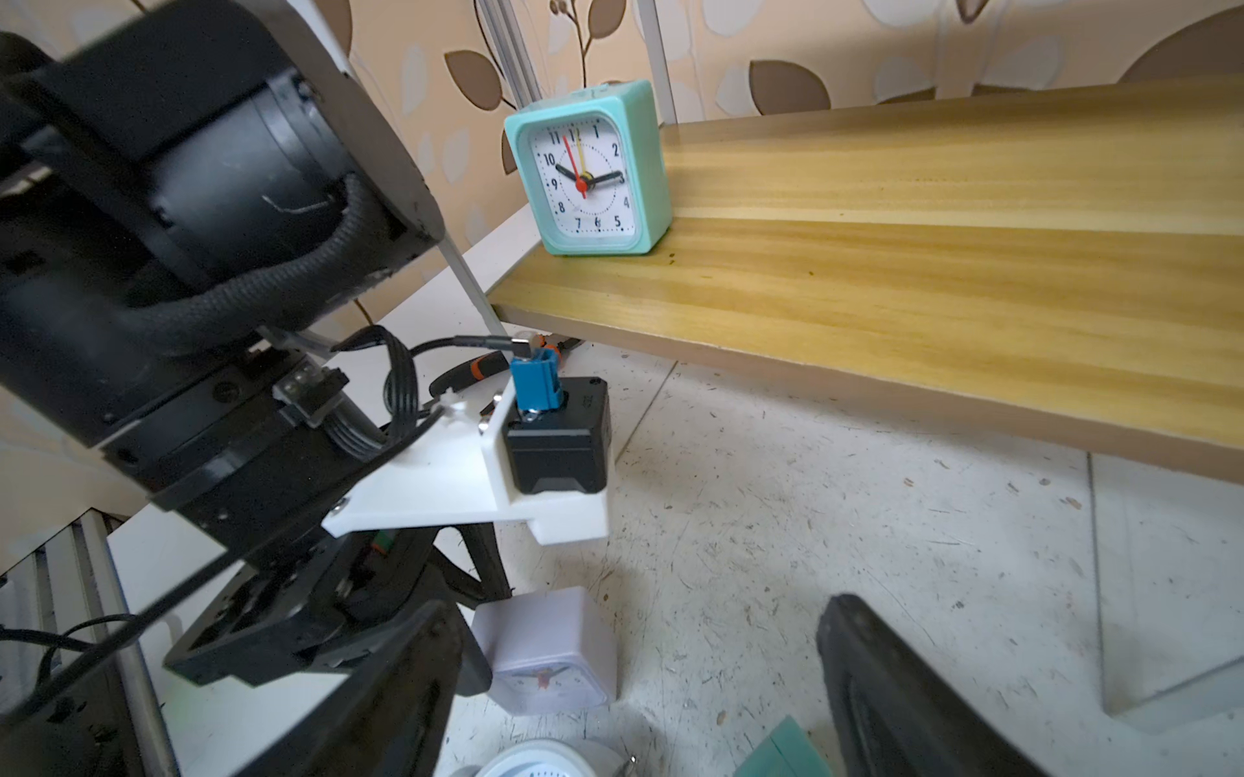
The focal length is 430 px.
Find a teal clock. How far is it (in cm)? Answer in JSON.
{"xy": [585, 138], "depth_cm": 17.9}
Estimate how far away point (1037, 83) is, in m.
0.399
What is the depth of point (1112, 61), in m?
0.366
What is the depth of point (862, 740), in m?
0.082
